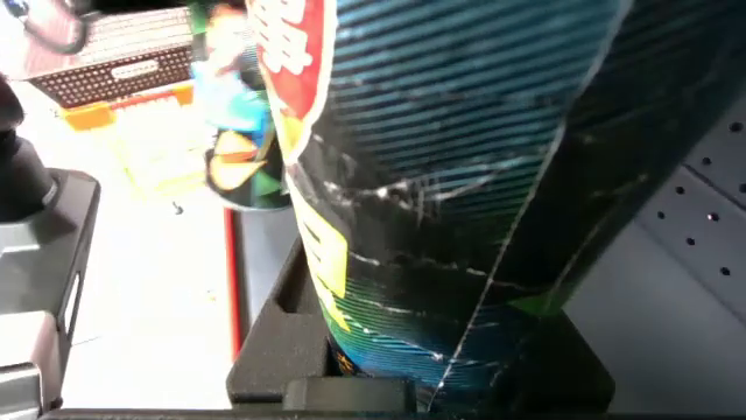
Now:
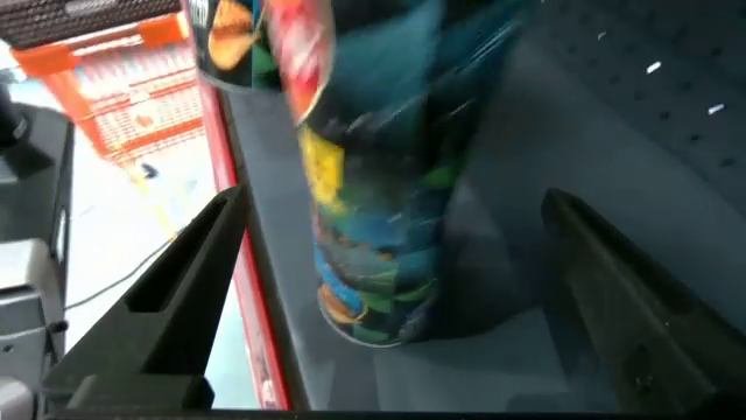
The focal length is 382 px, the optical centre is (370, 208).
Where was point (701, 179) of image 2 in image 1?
[739, 322]
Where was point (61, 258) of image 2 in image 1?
[67, 328]
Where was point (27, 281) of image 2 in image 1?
[30, 359]
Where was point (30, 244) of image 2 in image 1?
[39, 316]
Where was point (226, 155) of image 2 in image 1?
[230, 254]
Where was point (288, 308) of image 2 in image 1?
out of view
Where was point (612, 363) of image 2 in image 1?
on the gripper
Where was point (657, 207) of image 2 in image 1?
[688, 351]
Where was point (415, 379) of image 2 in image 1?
out of view
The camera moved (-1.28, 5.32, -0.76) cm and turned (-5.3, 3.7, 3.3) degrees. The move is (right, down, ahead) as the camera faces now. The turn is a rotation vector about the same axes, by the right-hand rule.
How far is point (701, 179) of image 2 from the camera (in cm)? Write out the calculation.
Same point in image 1: (739, 322)
Lens distortion: small
Without the rotation = (739, 322) rotated by (5.3, -3.7, -3.3) degrees = (692, 260)
Disparity in y = 260 - 179 = 81 px
Pixels from centre = 260 - 208 = 52 px
Depth = (focal length × move down - pixels from centre × move ahead) / disparity = (382 × 5.32 - 52 × (-0.76)) / 81 = (2032.24 - (-39.52)) / 81 = 2071.76 / 81 = 25.6 cm
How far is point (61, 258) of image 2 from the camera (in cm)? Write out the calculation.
Same point in image 1: (67, 328)
Lens distortion: small
Without the rotation = (67, 328) rotated by (5.3, -3.7, -3.3) degrees = (41, 314)
Disparity in y = 314 - 258 = 56 px
Pixels from centre = 314 - 208 = 106 px
Depth = (focal length × move down - pixels from centre × move ahead) / disparity = (382 × 5.32 - 106 × (-0.76)) / 56 = (2032.24 - (-80.56)) / 56 = 2112.8 / 56 = 37.7 cm
